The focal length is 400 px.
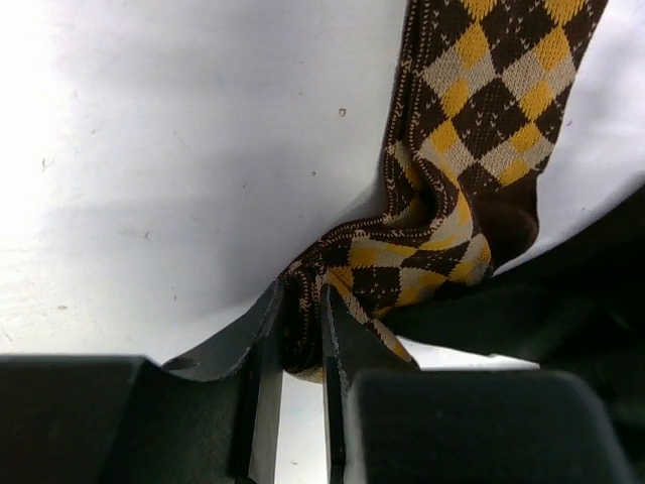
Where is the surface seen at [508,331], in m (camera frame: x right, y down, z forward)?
(0.083, 0.038, 0.173)

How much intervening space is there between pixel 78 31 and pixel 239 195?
0.06m

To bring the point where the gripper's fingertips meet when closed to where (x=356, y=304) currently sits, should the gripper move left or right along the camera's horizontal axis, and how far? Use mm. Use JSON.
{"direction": "right", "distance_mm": 20}

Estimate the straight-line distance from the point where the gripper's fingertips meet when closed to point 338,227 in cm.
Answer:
2.8

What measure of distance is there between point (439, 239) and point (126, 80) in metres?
0.12

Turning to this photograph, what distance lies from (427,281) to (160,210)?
0.373ft

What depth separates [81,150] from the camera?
10.6cm

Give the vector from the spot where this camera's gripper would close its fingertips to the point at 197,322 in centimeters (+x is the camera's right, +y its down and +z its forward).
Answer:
(-4.2, 1.2, 0.3)

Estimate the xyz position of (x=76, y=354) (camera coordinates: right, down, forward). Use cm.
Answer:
(-8.8, 4.0, 14.1)

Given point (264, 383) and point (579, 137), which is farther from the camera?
point (579, 137)

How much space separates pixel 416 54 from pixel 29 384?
0.13 m

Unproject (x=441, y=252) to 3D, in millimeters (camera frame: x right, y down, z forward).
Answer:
(50, 3, 163)

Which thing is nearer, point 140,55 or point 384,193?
point 140,55

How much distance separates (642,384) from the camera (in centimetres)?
10.9

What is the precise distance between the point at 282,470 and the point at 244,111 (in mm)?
209

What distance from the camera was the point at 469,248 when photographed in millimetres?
168

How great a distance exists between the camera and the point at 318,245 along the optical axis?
5.99 inches

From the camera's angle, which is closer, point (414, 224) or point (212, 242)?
point (212, 242)

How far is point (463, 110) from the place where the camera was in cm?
14.5

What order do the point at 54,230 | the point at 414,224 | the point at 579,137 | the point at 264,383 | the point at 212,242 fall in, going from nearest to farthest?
the point at 264,383 < the point at 54,230 < the point at 212,242 < the point at 414,224 < the point at 579,137

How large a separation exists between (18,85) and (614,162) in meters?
0.27

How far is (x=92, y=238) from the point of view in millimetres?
119

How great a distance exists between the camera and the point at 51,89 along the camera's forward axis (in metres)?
0.10

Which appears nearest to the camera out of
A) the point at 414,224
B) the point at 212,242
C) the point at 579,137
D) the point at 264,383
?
the point at 264,383

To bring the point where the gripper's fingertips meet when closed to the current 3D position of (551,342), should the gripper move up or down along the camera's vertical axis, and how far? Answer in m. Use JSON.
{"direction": "down", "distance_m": 0.026}

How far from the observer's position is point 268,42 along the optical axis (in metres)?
0.11

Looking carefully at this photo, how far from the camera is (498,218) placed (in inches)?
6.87
